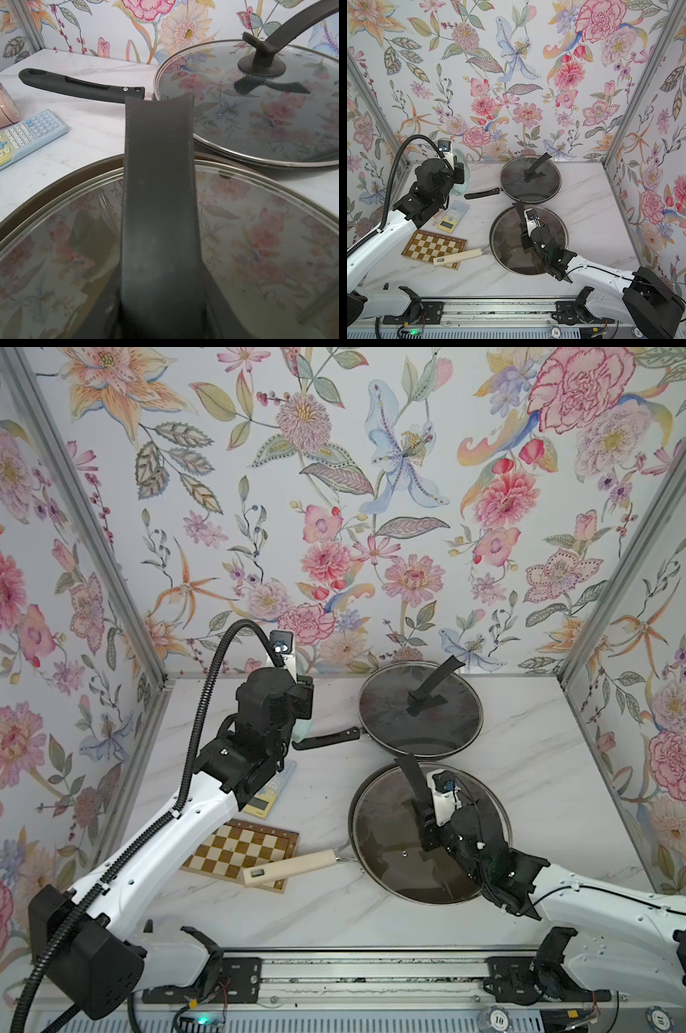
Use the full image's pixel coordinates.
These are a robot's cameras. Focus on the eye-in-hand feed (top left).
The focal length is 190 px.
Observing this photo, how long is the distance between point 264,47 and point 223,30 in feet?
0.904

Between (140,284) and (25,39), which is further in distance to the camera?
(25,39)

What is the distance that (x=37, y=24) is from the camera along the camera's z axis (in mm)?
598

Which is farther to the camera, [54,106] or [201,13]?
[201,13]

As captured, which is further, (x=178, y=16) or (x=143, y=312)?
(x=178, y=16)

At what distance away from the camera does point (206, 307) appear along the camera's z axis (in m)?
0.064

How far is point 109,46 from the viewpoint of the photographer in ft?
1.869

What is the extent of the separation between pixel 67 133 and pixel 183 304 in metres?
0.359

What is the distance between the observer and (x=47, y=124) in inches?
13.27

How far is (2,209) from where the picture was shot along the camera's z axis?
10.05 inches

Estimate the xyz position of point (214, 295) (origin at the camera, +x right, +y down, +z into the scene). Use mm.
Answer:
(15, 39, 65)

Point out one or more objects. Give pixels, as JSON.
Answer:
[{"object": "lid handle", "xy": [160, 181]}]

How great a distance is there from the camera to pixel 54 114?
0.384m

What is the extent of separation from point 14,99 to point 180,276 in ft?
1.781

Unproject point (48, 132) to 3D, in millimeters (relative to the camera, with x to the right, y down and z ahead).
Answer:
(-217, -63, 326)

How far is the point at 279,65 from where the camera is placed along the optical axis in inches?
9.79

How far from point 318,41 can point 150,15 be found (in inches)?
15.43

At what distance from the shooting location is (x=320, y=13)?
228 millimetres
